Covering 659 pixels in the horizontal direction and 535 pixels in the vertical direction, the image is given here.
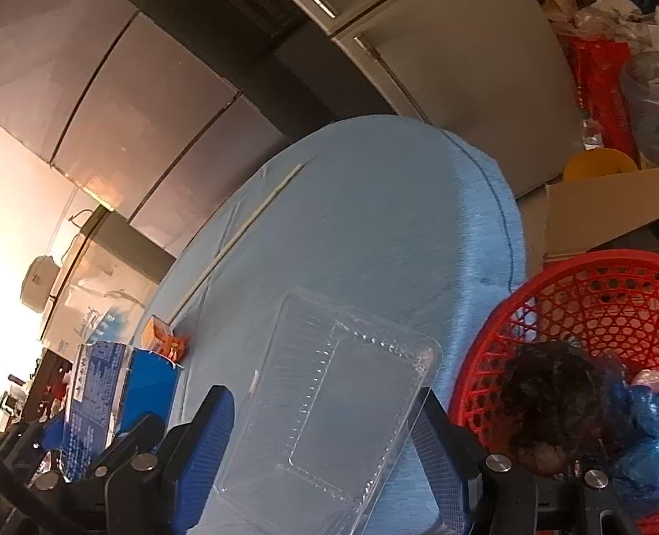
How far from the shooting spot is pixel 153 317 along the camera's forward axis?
54.8 centimetres

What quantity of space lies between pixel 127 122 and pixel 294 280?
0.701 meters

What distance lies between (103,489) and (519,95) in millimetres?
984

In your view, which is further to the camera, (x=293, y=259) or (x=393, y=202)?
(x=293, y=259)

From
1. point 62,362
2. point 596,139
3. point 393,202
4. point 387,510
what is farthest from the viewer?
point 62,362

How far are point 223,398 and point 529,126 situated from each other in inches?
38.35

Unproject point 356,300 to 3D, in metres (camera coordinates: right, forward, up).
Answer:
(0.023, 0.310, -0.029)

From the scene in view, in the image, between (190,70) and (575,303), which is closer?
(575,303)

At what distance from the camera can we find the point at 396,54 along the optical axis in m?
0.683

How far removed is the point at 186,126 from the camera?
77.7cm

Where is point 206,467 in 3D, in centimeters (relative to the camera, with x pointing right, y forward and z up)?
(-3.4, 8.4, -5.5)

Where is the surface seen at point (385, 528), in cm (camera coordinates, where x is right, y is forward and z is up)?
(3.7, 18.0, -16.4)

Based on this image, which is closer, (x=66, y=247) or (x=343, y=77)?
(x=343, y=77)

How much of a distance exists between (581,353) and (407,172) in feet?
0.836

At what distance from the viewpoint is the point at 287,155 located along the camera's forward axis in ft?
2.364

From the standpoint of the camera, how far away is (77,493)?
5.8 cm

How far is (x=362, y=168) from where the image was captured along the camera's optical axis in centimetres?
45.2

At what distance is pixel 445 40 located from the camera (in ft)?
2.140

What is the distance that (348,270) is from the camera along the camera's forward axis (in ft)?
1.126

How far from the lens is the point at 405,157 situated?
0.397 meters

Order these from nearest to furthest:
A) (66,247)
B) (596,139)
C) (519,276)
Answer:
(519,276), (596,139), (66,247)

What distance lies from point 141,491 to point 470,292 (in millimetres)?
229

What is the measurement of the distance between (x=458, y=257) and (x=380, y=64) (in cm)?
62.8
